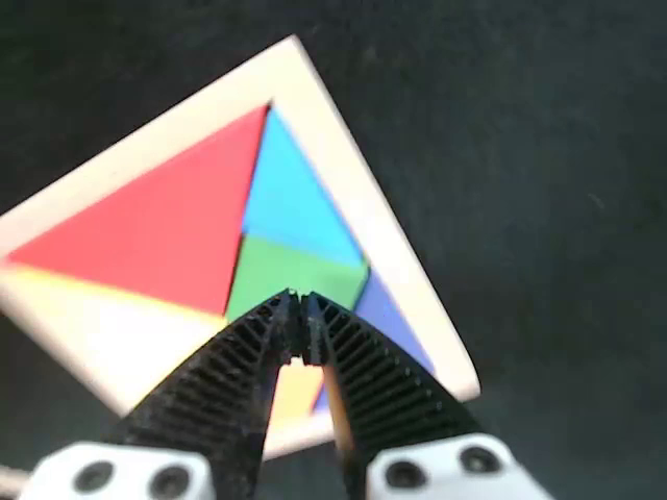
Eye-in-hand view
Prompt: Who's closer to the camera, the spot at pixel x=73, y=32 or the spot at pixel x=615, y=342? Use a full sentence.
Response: Weighing the spot at pixel x=73, y=32 against the spot at pixel x=615, y=342 for camera distance, the nearer is the spot at pixel x=73, y=32.

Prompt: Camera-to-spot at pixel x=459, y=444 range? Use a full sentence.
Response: Along the camera's viewing axis, the spot at pixel x=459, y=444 is 3.1 inches out.

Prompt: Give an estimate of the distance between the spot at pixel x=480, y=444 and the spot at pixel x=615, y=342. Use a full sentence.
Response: A string stretched from the spot at pixel x=480, y=444 to the spot at pixel x=615, y=342 would measure 4.6 inches.

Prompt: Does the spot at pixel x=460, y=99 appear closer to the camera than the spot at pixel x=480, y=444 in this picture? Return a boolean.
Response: false

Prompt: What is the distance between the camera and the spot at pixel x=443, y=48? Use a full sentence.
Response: The spot at pixel x=443, y=48 has a depth from the camera of 4.6 inches.

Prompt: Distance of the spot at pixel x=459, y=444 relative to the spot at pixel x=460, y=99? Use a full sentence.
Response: distance from the spot at pixel x=460, y=99 to the spot at pixel x=459, y=444 is roughly 3.3 inches

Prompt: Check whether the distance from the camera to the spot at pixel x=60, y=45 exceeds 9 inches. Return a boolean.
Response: false

